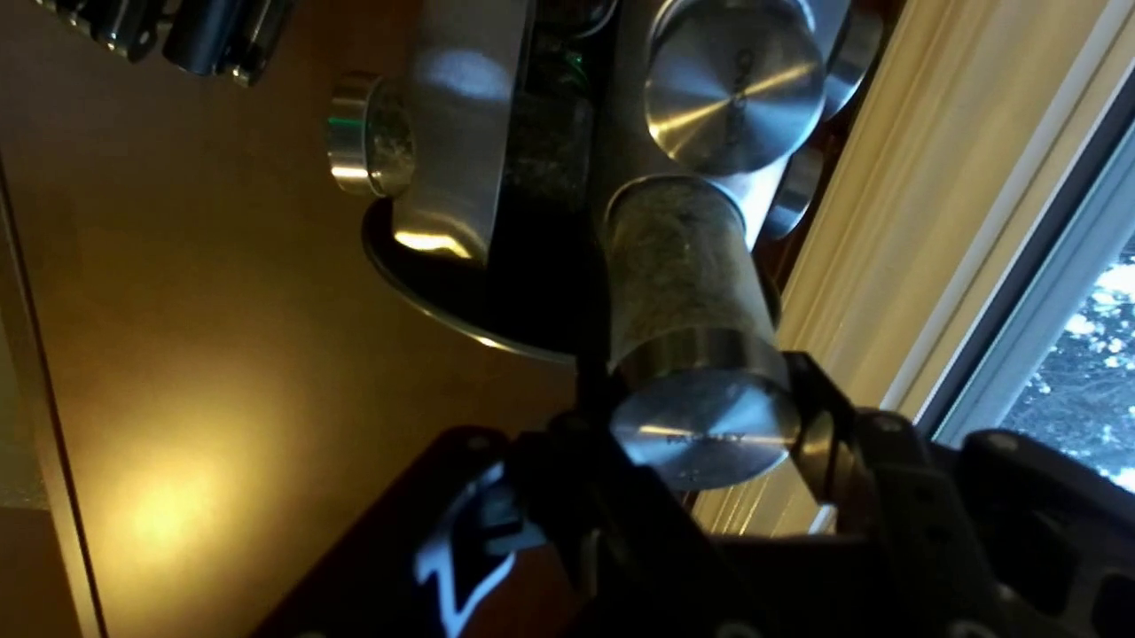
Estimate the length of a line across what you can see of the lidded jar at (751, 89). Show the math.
Real span ~ 4.7 cm
Endpoints: (644, 89), (824, 89)
Span in the image = 824 - 644 = 180 px
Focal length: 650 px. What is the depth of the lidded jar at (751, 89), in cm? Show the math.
Distance from the camera = focal length * real span / span in the image = 650 * 4.7 / 180 = 17.0 cm
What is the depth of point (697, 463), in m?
0.147
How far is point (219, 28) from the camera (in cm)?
32.4
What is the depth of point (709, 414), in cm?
14.0
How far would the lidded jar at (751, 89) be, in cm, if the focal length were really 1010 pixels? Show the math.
Distance from the camera = focal length * real span / span in the image = 1010 * 4.7 / 180 = 26.4 cm
